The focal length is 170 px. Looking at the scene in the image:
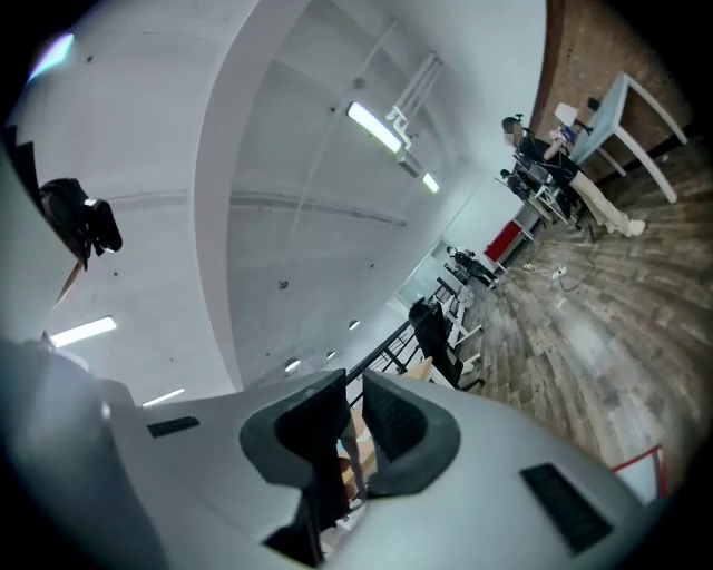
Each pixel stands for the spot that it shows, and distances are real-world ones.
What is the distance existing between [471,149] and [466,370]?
16.703 feet

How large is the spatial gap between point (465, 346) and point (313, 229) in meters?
3.448

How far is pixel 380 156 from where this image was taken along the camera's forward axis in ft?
9.009

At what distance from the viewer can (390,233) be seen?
5315 mm

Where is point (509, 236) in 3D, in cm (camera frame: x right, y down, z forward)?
(395.0, -135.5, 332.5)

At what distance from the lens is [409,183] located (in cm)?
393.3

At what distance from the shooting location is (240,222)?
6.687 ft

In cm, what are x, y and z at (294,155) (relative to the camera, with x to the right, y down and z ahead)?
(-82.9, -183.5, 187.4)

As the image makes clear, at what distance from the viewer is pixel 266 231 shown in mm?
2446

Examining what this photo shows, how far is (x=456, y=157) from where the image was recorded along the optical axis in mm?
3793

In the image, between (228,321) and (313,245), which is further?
(313,245)

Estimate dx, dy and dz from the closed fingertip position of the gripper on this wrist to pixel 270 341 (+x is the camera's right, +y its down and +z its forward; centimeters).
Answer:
(-237.9, 140.2, 422.0)

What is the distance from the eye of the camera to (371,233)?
15.016 feet

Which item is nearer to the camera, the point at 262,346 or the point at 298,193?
the point at 298,193

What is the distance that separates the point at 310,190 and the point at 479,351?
349.8cm

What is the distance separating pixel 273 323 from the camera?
13.315 feet

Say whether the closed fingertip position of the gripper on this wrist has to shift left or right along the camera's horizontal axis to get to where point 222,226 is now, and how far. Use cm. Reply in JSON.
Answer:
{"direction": "left", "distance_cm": 84.2}

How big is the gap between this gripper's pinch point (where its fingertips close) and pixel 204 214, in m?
1.181

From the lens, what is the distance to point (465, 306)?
4.364 m

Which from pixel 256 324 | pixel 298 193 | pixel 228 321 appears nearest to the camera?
pixel 228 321

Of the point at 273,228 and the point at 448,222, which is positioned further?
the point at 448,222

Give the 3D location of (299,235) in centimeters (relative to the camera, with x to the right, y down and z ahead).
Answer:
(-104.6, -100.3, 296.7)

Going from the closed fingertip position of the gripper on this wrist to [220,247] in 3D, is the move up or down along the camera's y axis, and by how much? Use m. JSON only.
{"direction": "up", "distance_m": 0.340}

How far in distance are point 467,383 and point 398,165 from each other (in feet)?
13.694

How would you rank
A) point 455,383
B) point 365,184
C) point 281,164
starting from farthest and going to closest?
point 365,184
point 281,164
point 455,383

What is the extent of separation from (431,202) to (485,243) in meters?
2.174

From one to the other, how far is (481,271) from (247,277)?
5.175 meters
